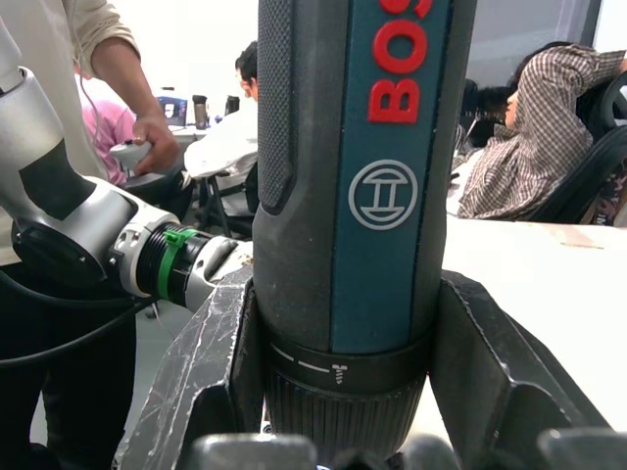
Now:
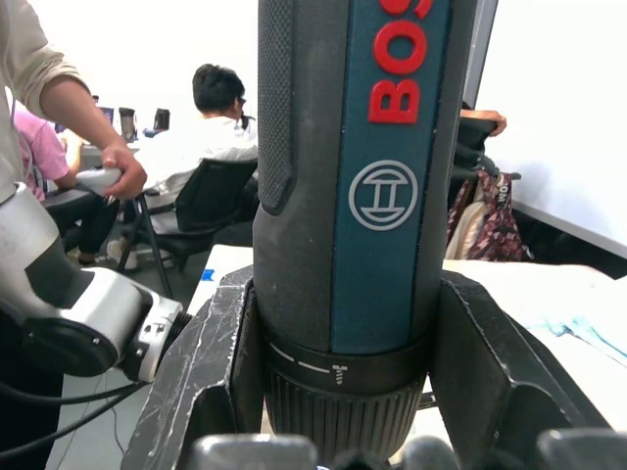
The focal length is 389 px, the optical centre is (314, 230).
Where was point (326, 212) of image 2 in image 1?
moved
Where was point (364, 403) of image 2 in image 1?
on the gripper
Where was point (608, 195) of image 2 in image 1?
out of view
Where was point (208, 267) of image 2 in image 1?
hidden
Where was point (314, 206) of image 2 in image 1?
moved
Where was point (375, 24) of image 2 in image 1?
on the gripper
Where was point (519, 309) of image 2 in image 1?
out of view
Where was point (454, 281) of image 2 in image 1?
on the gripper
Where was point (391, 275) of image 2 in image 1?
on the gripper
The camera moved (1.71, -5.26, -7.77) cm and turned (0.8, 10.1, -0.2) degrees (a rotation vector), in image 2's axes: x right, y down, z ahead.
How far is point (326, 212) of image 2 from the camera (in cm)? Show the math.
In image 1: it moved, so can't triangulate
Estimated depth ≈ 6.3 cm
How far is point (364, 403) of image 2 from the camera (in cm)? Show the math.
In image 1: it moves with the camera, so can't triangulate
Estimated depth ≈ 7.6 cm
